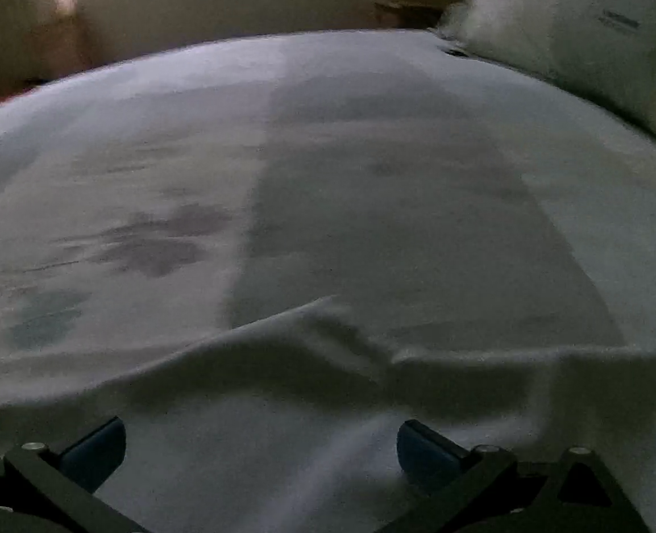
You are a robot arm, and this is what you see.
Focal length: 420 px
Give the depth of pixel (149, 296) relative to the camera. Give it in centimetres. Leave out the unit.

25.1

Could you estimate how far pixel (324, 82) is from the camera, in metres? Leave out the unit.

0.606

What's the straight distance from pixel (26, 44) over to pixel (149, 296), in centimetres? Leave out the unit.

265.8

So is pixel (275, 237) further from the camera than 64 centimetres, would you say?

No.

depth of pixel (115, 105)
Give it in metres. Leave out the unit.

0.655

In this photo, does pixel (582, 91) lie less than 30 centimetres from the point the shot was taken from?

No.

